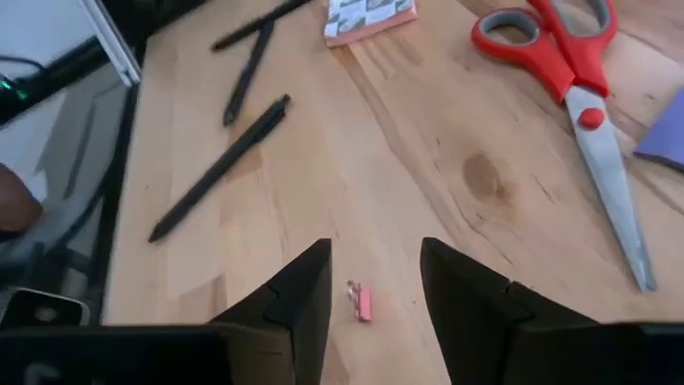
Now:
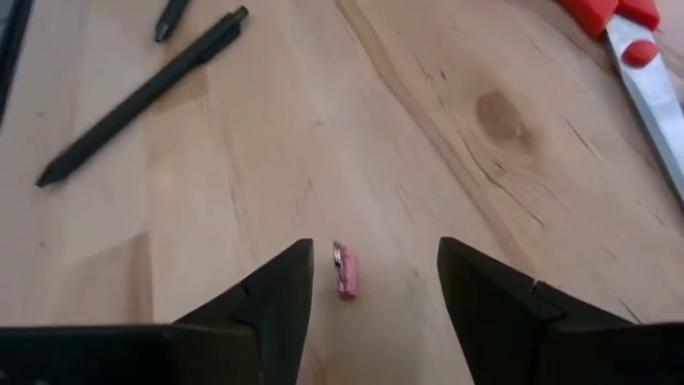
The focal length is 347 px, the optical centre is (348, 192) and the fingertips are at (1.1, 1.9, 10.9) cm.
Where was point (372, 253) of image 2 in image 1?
[380, 287]
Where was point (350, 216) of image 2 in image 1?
[364, 259]
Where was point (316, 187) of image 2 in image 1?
[342, 238]
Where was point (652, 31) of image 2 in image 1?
[604, 97]
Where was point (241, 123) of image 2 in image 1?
[286, 189]
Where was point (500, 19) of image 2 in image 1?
[485, 92]
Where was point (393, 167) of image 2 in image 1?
[398, 219]
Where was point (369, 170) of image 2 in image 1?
[379, 223]
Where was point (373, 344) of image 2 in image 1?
[382, 357]
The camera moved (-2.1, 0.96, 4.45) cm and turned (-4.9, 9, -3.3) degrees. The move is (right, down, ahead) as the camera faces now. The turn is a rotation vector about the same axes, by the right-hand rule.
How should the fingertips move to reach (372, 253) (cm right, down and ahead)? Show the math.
In image 1: (380, 287)
Lens distortion: small
Without the rotation = (380, 287) rotated by (4.9, -9, 3.3) degrees = (321, 256)
Shift in x = 321 - 372 = -51 px
Pixels from centre = 321 - 348 = -27 px
Depth = (focal length · move right - pixels from centre · move ahead) / shift = (347 · (-2.1) - (-27) · 4.45) / (-51) = (-728.7 - (-120.15)) / (-51) = -608.55 / (-51) = 11.9 cm
Right of the camera = (x - centre x) · depth / focal length = (372 - 348) · 11.9 / 347 = 0.8 cm
Down from the camera = (y - centre y) · depth / focal length = (253 - 192) · 11.9 / 347 = 2.1 cm
Offset = (right, down, depth) - fingertips = (0.8, 2.1, 11.9) - (1.1, 1.9, 10.9) = (-0.3, 0.2, 1.0) cm
If I closed now, would that point be between the fingertips? maybe
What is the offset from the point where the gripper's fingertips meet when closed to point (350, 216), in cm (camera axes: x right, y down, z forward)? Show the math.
In image 1: (364, 259)
Lens distortion: small
Without the rotation = (364, 259) rotated by (4.9, -9, 3.3) degrees = (306, 228)
Shift in x = 306 - 350 = -44 px
Pixels from centre = 306 - 348 = -42 px
Depth = (focal length · move right - pixels from centre · move ahead) / shift = (347 · (-2.1) - (-42) · 4.45) / (-44) = (-728.7 - (-186.9)) / (-44) = -541.8 / (-44) = 12.3 cm
Right of the camera = (x - centre x) · depth / focal length = (350 - 348) · 12.3 / 347 = 0.1 cm
Down from the camera = (y - centre y) · depth / focal length = (216 - 192) · 12.3 / 347 = 0.9 cm
Offset = (right, down, depth) - fingertips = (0.1, 0.9, 12.3) - (1.1, 1.9, 10.9) = (-1.0, -1.0, 1.4) cm
If I closed now, would that point be between the fingertips? no
